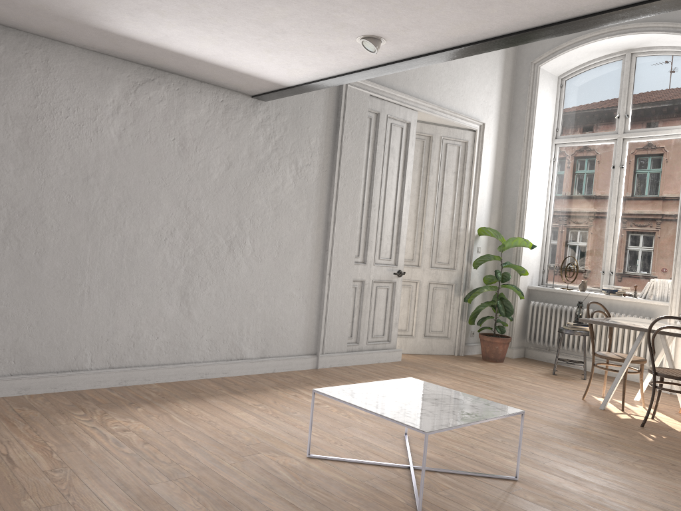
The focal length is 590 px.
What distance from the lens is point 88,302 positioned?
172 inches

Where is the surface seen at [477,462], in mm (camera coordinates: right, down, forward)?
(821, 1213, 3541)

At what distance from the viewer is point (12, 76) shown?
154 inches

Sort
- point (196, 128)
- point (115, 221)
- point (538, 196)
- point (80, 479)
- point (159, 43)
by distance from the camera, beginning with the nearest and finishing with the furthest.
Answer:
point (80, 479)
point (159, 43)
point (115, 221)
point (196, 128)
point (538, 196)

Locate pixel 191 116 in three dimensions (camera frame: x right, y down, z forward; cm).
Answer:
(-121, -117, 479)

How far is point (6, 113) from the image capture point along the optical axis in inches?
154

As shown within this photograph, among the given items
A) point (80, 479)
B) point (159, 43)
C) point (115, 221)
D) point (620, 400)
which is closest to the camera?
point (80, 479)

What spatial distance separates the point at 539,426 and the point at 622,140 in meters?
4.28

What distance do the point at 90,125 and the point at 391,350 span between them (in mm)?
3842

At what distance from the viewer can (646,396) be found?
5.91 meters

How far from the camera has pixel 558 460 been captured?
3.72 metres

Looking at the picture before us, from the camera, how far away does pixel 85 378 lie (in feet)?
14.3

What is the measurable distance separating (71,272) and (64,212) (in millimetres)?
432

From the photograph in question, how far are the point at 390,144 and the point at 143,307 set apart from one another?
3.17 m

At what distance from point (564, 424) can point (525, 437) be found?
0.61 meters

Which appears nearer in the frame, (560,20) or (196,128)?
(560,20)

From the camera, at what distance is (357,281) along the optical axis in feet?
20.4

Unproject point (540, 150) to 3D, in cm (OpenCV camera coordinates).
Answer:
(259, -143, 766)

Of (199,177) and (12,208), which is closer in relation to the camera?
(12,208)

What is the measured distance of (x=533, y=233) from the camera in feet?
25.2

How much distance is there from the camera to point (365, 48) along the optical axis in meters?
3.57

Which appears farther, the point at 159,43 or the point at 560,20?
the point at 159,43

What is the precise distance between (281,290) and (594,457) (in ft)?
9.68
